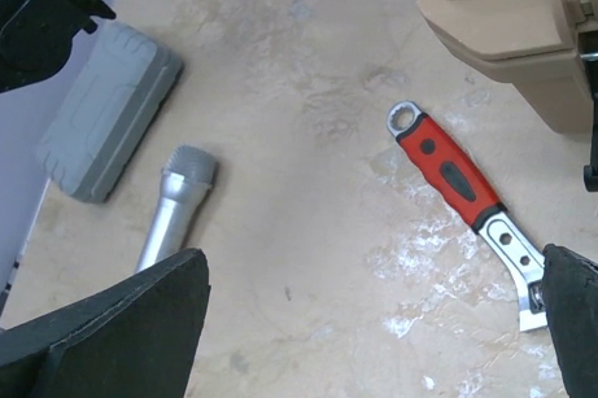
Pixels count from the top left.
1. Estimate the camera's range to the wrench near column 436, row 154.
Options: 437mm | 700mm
437mm
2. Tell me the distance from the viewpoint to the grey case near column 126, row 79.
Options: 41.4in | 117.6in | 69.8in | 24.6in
24.6in
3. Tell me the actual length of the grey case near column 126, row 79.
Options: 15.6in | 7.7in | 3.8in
7.7in
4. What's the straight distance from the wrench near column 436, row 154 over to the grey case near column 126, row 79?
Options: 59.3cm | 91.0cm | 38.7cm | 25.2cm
38.7cm
